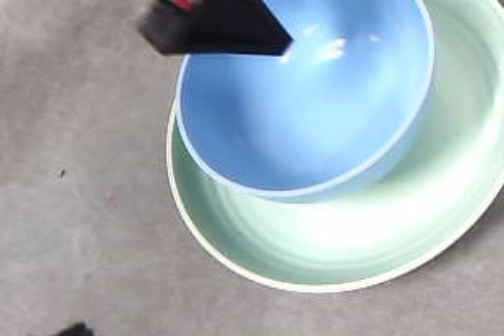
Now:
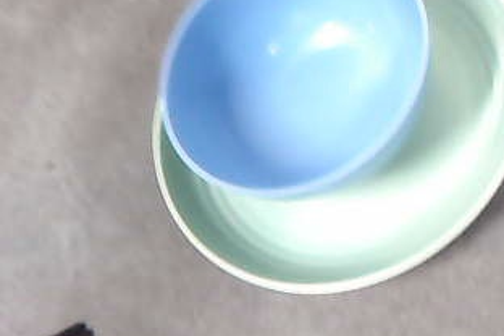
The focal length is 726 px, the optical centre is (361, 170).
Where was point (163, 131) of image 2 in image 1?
[176, 133]
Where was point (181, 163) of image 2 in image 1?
[192, 164]
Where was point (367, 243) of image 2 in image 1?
[371, 248]
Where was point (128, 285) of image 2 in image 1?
[136, 288]
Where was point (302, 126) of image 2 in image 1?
[309, 136]
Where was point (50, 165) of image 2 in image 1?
[62, 172]
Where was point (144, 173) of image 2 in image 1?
[154, 180]
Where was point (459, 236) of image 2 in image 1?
[460, 242]
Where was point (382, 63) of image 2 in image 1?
[386, 77]
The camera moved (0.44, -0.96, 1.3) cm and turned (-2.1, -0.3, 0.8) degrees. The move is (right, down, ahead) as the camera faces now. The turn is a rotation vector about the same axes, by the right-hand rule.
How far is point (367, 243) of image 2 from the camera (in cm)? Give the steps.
Same point in image 1: (371, 248)
Lens distortion: small
Without the rotation = (371, 248) rotated by (2.1, 0.3, -0.8) degrees = (376, 221)
Shift in y = 221 − 243 = -22 px
Pixels from centre = 221 − 170 = 51 px
Depth = (focal length × move down − pixels from centre × move ahead) ÷ shift = (726 × (-0.96) − 51 × 1.3) ÷ (-22) = (-696.96 − 66.3) ÷ (-22) = -763.26 ÷ (-22) = 34.7 cm
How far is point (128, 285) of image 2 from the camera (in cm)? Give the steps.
Same point in image 1: (136, 288)
Lens distortion: small
Without the rotation = (136, 288) rotated by (2.1, 0.3, -0.8) degrees = (143, 264)
Shift in y = 264 − 285 = -21 px
Pixels from centre = 264 − 170 = 94 px
Depth = (focal length × move down − pixels from centre × move ahead) ÷ shift = (726 × (-0.96) − 94 × 1.3) ÷ (-21) = (-696.96 − 122.2) ÷ (-21) = -819.16 ÷ (-21) = 39.0 cm
